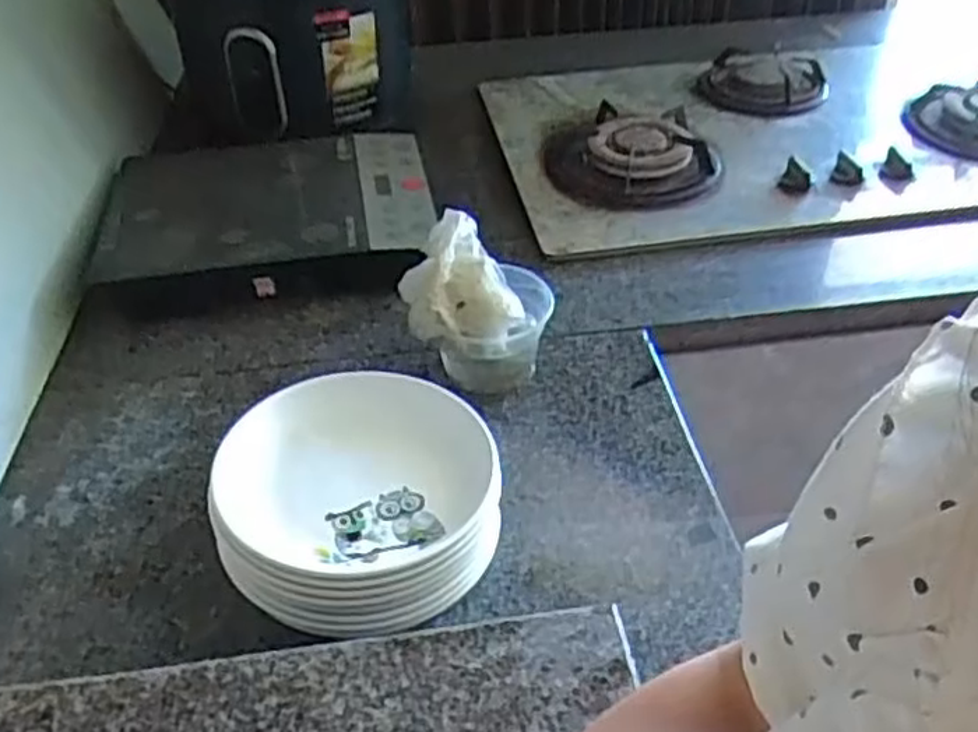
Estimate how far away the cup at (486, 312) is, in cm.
82.2
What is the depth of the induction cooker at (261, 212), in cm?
103.0
